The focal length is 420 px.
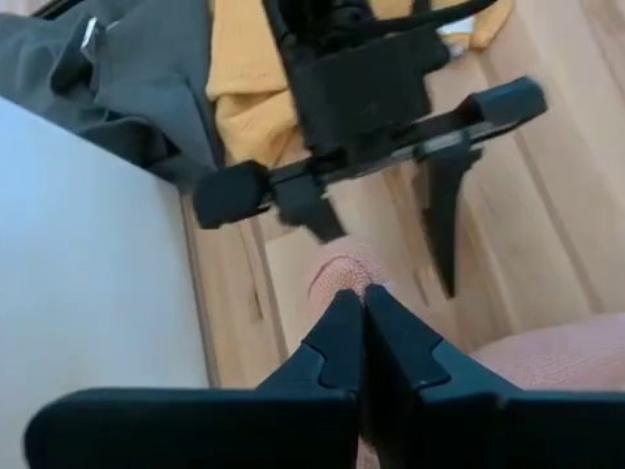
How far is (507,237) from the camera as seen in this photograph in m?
0.301

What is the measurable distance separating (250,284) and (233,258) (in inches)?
1.22

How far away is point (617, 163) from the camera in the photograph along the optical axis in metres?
0.285

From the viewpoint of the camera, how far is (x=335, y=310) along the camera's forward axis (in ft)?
0.290

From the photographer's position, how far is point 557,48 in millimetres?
319

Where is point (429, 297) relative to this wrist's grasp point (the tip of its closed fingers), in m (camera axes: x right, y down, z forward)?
(0.075, 0.027, 0.204)

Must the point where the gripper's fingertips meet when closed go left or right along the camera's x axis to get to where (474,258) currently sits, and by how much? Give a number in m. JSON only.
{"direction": "right", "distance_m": 0.107}

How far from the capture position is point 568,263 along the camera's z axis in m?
0.282

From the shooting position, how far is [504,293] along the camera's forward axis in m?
0.293

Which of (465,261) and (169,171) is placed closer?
(465,261)

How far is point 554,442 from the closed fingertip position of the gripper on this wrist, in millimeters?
75

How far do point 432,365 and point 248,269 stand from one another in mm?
323

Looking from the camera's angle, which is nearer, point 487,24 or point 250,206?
point 250,206

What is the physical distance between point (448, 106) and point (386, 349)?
12.24 inches

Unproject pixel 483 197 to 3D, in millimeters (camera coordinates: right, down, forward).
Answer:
(129, -28, 315)

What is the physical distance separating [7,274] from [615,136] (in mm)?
393

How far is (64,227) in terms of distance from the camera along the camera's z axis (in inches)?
10.80

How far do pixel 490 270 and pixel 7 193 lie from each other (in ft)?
1.025

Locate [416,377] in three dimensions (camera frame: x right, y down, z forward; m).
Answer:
(0.015, 0.021, 0.062)

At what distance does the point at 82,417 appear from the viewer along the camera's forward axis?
0.111ft

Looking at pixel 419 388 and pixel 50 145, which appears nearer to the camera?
pixel 419 388

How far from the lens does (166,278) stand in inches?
14.33

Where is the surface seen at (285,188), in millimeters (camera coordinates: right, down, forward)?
(-13, -23, 214)

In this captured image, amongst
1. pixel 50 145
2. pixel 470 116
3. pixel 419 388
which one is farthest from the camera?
pixel 50 145

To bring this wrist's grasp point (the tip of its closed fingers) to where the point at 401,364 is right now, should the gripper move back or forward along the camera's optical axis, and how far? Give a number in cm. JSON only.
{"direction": "back", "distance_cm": 4.2}

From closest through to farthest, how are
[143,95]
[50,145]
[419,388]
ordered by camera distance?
[419,388]
[50,145]
[143,95]

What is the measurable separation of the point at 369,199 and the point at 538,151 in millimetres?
132
